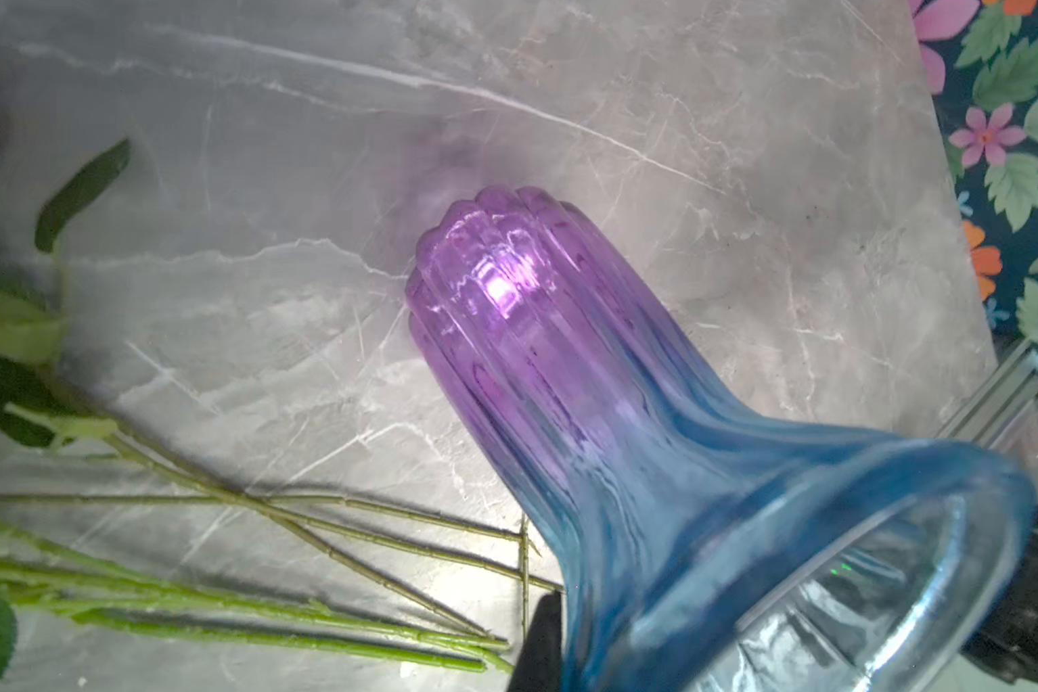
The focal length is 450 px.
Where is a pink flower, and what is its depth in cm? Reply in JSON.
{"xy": [989, 134], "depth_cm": 47.1}
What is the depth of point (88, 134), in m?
0.210
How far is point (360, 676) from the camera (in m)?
0.276
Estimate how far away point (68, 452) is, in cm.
21.5
